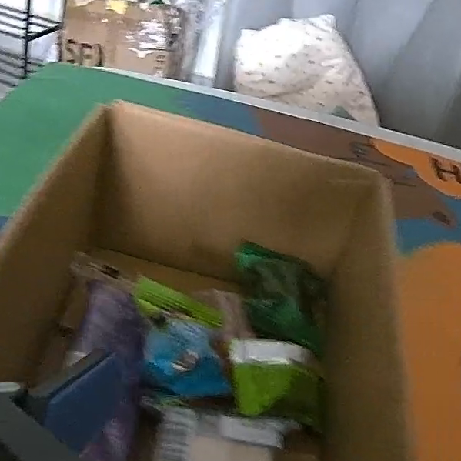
<question>Tell me the width of the blue packet @ x=179, y=355 in the real world. Use cm.</question>
<answer>~3.4 centimetres</answer>
<question>Which one is more distant from the lens: the cardboard box @ x=167, y=192 or the blue packet @ x=179, y=355?</question>
<answer>the cardboard box</answer>
